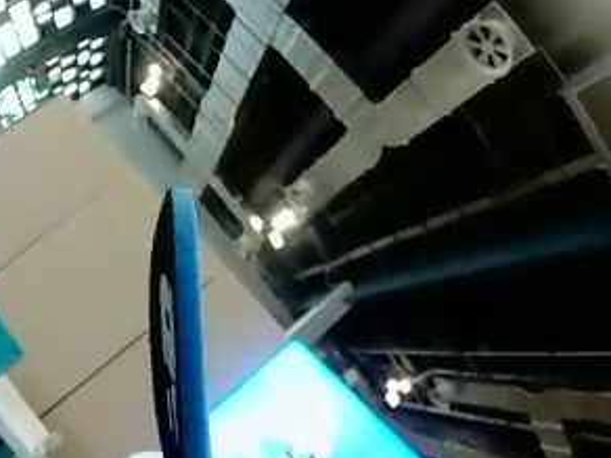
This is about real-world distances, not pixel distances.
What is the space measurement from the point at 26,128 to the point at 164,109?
593.1 centimetres

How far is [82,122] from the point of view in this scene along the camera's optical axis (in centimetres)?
231.9

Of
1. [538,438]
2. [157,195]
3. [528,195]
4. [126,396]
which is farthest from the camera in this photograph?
[538,438]

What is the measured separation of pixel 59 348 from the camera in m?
1.820

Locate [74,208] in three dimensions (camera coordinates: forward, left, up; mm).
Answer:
(2106, 1198, 145)

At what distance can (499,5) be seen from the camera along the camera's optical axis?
3283 millimetres

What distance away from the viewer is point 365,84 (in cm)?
485.3

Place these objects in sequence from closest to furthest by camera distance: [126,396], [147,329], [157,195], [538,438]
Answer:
[126,396] → [147,329] → [157,195] → [538,438]

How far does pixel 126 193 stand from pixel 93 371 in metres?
0.956

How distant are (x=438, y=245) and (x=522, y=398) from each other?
254.2cm

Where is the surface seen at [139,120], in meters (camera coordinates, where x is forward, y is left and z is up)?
(7.916, 3.060, 2.182)

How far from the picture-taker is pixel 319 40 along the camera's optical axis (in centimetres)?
489.9

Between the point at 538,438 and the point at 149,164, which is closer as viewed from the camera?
the point at 538,438

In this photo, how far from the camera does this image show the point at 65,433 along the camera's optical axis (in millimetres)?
1673

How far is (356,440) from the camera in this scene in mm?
1546

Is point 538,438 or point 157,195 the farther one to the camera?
point 538,438

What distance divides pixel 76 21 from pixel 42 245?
6615 mm

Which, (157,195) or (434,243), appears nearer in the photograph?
(157,195)

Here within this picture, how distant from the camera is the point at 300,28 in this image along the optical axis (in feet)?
16.073

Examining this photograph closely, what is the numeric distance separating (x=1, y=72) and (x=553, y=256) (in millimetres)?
8212

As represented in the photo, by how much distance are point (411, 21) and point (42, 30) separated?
5890 millimetres

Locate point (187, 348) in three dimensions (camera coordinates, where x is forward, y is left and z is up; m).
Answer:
(0.094, 0.026, -0.027)

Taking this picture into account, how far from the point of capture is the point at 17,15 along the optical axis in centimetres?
542.5
